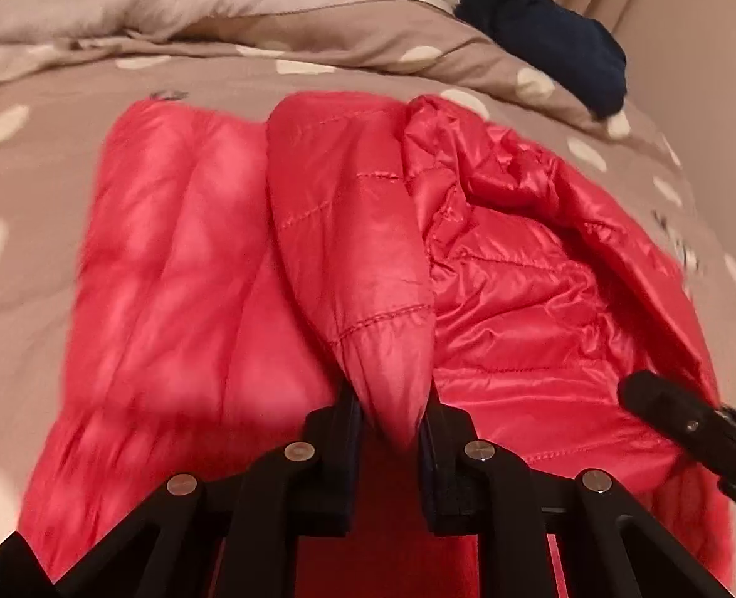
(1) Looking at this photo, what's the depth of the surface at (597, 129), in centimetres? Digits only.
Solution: 46.0
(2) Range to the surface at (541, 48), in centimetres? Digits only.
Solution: 41.3
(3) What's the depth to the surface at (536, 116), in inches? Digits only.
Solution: 17.7
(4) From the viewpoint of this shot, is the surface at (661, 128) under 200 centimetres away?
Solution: yes
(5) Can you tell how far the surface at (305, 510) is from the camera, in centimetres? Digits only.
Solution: 6.8
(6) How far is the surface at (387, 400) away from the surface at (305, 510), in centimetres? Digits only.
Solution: 3.9
